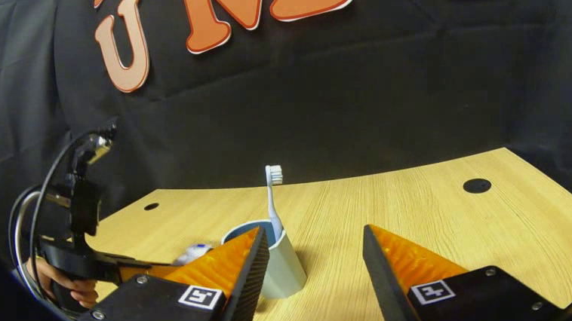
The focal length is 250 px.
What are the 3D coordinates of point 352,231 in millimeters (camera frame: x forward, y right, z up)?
(361, 101, -131)

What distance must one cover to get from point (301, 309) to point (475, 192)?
0.335m

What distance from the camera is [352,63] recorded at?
395 mm

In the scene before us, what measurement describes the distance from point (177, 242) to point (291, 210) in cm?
25.4

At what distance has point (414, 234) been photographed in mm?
296

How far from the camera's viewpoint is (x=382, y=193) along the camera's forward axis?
44.2cm

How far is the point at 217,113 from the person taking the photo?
55.8 cm

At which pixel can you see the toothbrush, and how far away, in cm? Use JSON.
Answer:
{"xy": [275, 222], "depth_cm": 26.1}

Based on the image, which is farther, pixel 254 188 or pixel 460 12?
pixel 254 188

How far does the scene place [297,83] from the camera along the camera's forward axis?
1.488 feet

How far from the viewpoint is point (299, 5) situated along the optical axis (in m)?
0.349

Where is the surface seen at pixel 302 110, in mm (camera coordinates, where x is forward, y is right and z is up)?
(488, 35, 117)

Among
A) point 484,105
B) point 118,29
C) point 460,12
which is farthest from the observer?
point 118,29

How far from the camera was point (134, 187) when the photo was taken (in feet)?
2.505

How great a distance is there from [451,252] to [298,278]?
0.192m

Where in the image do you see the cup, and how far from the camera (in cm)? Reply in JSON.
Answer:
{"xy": [285, 271], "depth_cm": 24.5}

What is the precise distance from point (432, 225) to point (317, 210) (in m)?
0.220

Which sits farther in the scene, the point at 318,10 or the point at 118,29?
the point at 118,29

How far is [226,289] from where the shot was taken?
89mm
